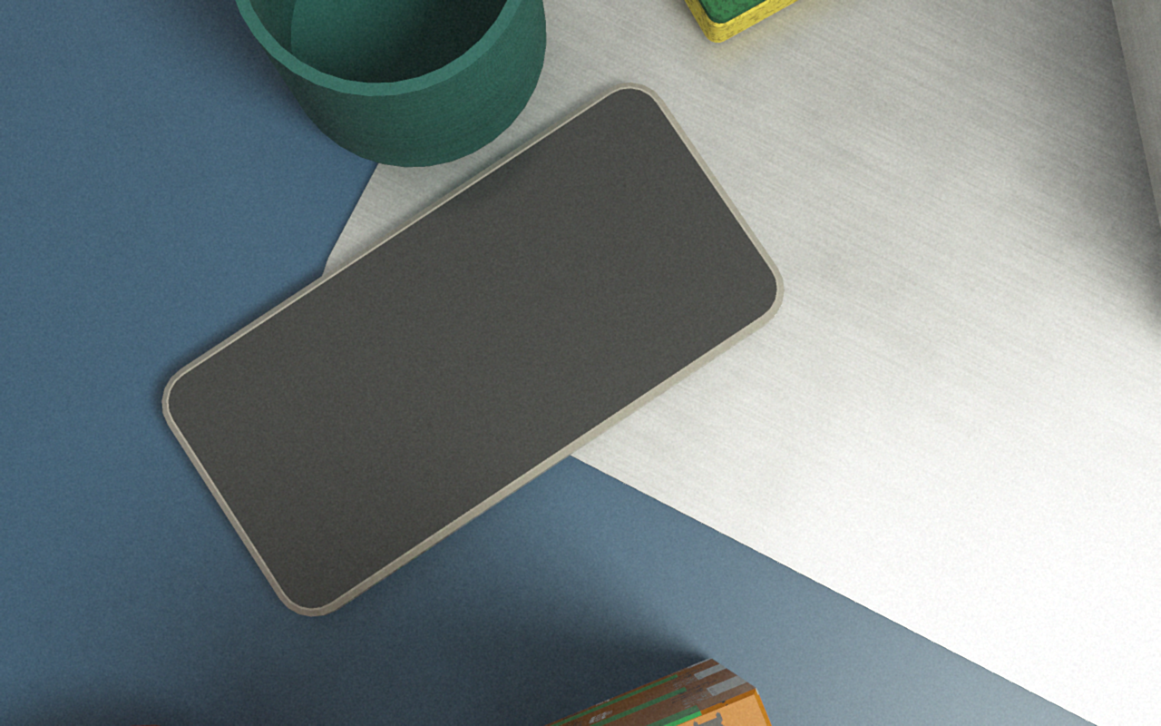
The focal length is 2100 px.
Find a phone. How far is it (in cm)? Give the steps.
Location: (472, 348)
Edge pixels: (224, 512), (719, 183)
Size in the image = √((719 - 224)² + (512 - 183)²) = 594 px
Actual size ≈ 15.3 cm
Depth = focal length · actual size / size in the image = 2100 · 15.3 / 594 = 54.1 cm
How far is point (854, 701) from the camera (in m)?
0.539
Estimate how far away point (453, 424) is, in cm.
53.9
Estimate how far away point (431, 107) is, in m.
0.495
